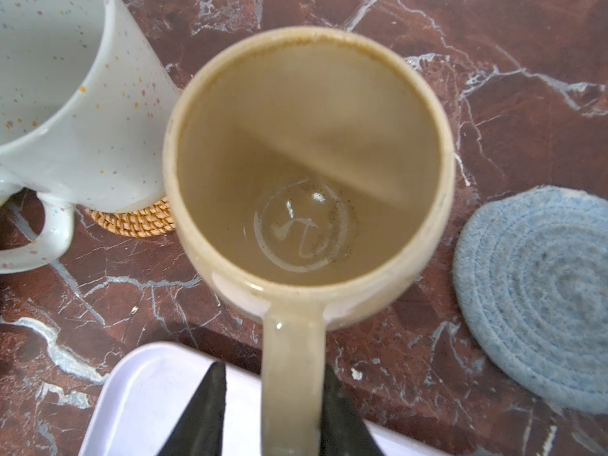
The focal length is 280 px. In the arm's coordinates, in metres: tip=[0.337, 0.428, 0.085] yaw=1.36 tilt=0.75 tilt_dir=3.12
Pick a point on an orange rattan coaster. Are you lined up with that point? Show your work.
Orange rattan coaster: pixel (135, 221)
Where the gripper would land, going straight down: (262, 375)
Offset right in the image ≈ -0.096 m
Offset up in the image ≈ 0.070 m
Image right, in the arm's axes = (cos(yaw), sin(yaw)) = (cos(1.36), sin(1.36)) = (0.209, 0.978)
Image up, in the arm's axes = (-sin(yaw), cos(yaw)) = (-0.978, 0.209)
Move = offset right × image right + offset up × image up = -0.096 × (0.209, 0.978) + 0.070 × (-0.978, 0.209) = (-0.089, -0.079) m
Goal = tip + move = (0.337, 0.428) + (-0.089, -0.079) = (0.248, 0.349) m
Distance to move = √((-0.089)² + (-0.079)²) = 0.119 m
Lined up (within 0.02 m)? 0.119 ≥ 0.02, so no
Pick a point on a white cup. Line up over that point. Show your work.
White cup: pixel (6, 70)
Where the gripper would land, going straight down: (262, 375)
Offset right in the image ≈ -0.129 m
Offset up in the image ≈ 0.127 m
Image right, in the arm's axes = (cos(yaw), sin(yaw)) = (cos(1.36), sin(1.36)) = (0.209, 0.978)
Image up, in the arm's axes = (-sin(yaw), cos(yaw)) = (-0.978, 0.209)
Move = offset right × image right + offset up × image up = -0.129 × (0.209, 0.978) + 0.127 × (-0.978, 0.209) = (-0.151, -0.100) m
Goal = tip + move = (0.337, 0.428) + (-0.151, -0.100) = (0.186, 0.328) m
Distance to move = √((-0.151)² + (-0.100)²) = 0.181 m
Lined up already (within 0.02 m)? 0.181 ≥ 0.02, so no
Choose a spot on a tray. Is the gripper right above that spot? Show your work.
Tray: pixel (152, 394)
Where the gripper would land, going straight down: (262, 375)
Offset right in the image ≈ -0.076 m
Offset up in the image ≈ -0.027 m
Image right, in the arm's axes = (cos(yaw), sin(yaw)) = (cos(1.36), sin(1.36)) = (0.209, 0.978)
Image up, in the arm's axes = (-sin(yaw), cos(yaw)) = (-0.978, 0.209)
Move = offset right × image right + offset up × image up = -0.076 × (0.209, 0.978) + (-0.027) × (-0.978, 0.209) = (0.011, -0.080) m
Goal = tip + move = (0.337, 0.428) + (0.011, -0.080) = (0.348, 0.348) m
Distance to move = √(0.011² + (-0.080)²) = 0.081 m
Lined up (within 0.02 m)? 0.081 ≥ 0.02, so no
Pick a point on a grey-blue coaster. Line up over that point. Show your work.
Grey-blue coaster: pixel (568, 301)
Where the gripper would land, going straight down: (262, 375)
Offset right in the image ≈ 0.149 m
Offset up in the image ≈ 0.022 m
Image right, in the arm's axes = (cos(yaw), sin(yaw)) = (cos(1.36), sin(1.36)) = (0.209, 0.978)
Image up, in the arm's axes = (-sin(yaw), cos(yaw)) = (-0.978, 0.209)
Move = offset right × image right + offset up × image up = 0.149 × (0.209, 0.978) + 0.022 × (-0.978, 0.209) = (0.010, 0.150) m
Goal = tip + move = (0.337, 0.428) + (0.010, 0.150) = (0.347, 0.578) m
Distance to move = √(0.010² + 0.150²) = 0.150 m
Lined up already (within 0.02 m)? 0.150 ≥ 0.02, so no
